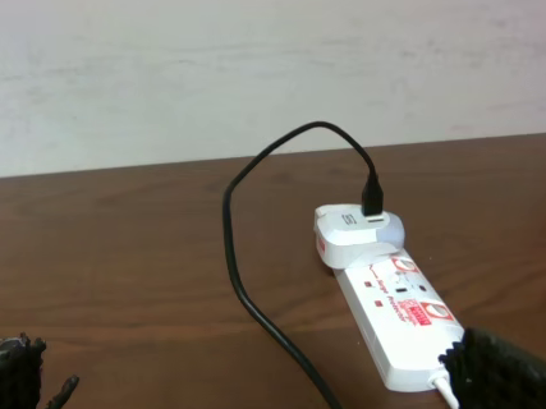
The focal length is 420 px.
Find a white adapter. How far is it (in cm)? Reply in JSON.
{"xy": [358, 238], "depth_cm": 34.0}
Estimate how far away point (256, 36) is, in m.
0.541
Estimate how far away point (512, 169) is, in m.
0.544
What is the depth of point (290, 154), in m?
0.626
